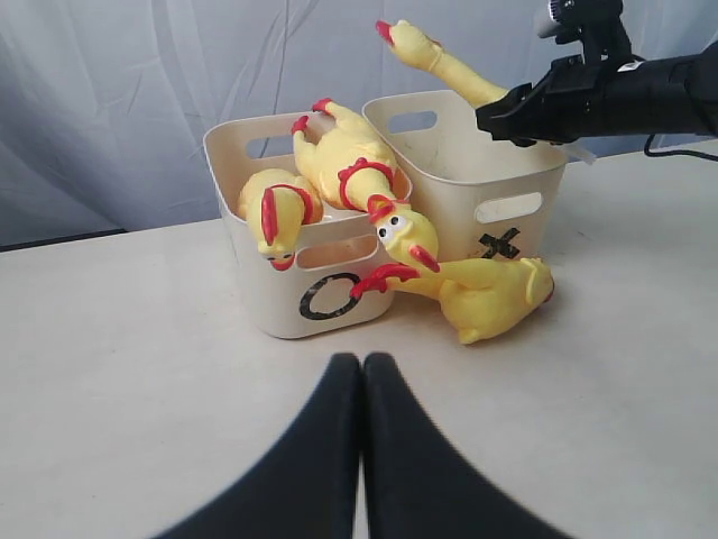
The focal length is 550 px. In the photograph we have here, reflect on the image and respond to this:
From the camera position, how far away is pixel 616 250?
0.701 meters

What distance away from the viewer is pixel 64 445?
1.511 feet

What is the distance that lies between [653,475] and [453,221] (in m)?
0.276

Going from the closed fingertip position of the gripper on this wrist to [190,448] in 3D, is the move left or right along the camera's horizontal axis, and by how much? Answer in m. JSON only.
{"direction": "left", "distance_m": 0.140}

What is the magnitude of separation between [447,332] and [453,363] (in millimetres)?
42

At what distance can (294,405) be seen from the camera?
496mm

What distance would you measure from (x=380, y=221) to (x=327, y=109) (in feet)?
0.999

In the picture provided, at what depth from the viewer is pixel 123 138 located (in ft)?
2.678

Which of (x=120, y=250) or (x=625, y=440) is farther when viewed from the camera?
(x=120, y=250)

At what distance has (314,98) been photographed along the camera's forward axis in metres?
0.849

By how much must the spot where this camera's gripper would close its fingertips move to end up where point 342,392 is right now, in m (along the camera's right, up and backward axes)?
(-0.004, 0.006, 0.024)

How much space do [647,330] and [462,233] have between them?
8.65 inches

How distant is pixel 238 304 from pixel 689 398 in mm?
451

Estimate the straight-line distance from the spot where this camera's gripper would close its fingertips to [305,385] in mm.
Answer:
410

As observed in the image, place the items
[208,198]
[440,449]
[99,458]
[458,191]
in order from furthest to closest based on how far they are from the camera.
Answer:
[208,198], [458,191], [99,458], [440,449]

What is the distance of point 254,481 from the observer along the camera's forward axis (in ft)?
0.232

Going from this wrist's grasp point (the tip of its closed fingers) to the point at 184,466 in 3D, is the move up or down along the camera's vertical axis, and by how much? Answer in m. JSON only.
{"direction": "down", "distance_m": 0.146}

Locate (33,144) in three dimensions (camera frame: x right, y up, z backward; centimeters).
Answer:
(-49.1, 15.1, -84.4)

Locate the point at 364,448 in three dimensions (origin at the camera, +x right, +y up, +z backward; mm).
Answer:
(1, -37, -101)

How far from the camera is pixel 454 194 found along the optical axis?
54.4 centimetres

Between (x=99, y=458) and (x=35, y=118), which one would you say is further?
(x=35, y=118)

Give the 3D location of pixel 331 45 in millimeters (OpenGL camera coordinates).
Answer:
(-38, 289, -807)

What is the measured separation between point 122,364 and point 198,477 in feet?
0.503

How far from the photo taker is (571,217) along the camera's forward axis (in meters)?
0.764

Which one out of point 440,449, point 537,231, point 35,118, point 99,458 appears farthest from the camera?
point 35,118

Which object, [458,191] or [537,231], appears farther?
[537,231]

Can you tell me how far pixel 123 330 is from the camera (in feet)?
1.872
